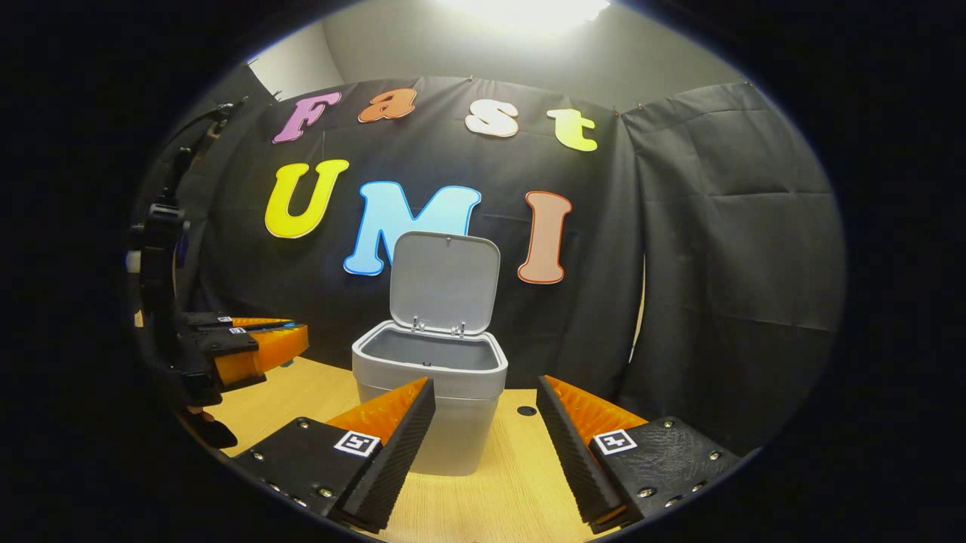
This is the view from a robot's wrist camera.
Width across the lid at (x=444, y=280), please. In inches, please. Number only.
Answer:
8
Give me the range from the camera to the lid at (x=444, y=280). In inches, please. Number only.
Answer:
17
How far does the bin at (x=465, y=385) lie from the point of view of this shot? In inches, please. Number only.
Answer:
10
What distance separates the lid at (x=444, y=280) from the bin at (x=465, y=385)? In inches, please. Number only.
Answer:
9
